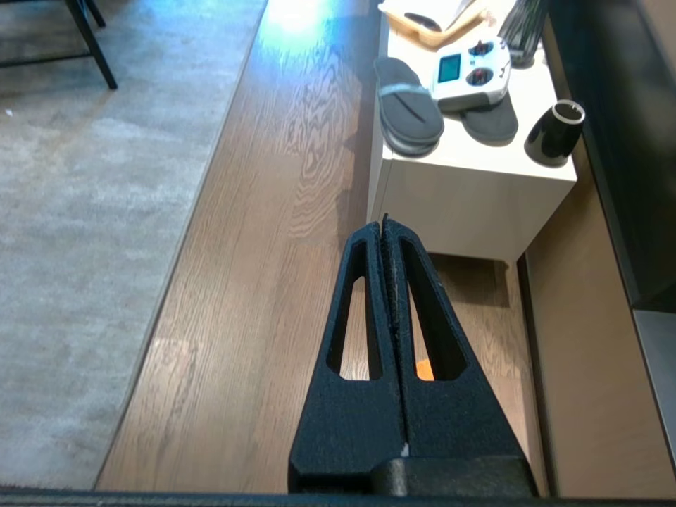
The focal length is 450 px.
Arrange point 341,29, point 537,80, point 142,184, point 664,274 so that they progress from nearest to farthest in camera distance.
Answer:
point 664,274 → point 537,80 → point 142,184 → point 341,29

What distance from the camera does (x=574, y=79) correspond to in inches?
40.64

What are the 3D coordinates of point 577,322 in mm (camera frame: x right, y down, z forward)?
(480, 139, 896)

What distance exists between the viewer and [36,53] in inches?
61.79

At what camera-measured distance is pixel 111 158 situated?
52.45 inches

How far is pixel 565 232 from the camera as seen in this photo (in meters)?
0.982

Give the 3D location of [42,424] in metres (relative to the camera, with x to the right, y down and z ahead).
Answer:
(-0.607, 0.351, 0.928)

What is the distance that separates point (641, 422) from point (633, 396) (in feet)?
0.131

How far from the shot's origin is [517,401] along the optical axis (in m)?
1.024

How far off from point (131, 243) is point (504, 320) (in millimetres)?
978

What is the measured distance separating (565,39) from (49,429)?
1.466 metres

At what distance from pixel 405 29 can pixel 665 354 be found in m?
0.852

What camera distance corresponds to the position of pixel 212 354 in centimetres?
103.8

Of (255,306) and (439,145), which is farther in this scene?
(255,306)

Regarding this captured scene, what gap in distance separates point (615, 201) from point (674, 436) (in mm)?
417

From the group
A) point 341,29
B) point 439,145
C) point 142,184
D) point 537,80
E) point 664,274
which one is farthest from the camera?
point 341,29

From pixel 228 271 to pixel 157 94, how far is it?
737mm

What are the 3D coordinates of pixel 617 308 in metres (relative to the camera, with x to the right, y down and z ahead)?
(0.487, 0.096, 0.776)

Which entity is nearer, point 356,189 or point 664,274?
point 664,274

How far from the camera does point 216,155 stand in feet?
4.492

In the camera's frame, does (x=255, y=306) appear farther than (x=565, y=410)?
Yes

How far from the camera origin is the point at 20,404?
94.7 centimetres

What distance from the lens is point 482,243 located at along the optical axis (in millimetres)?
1061
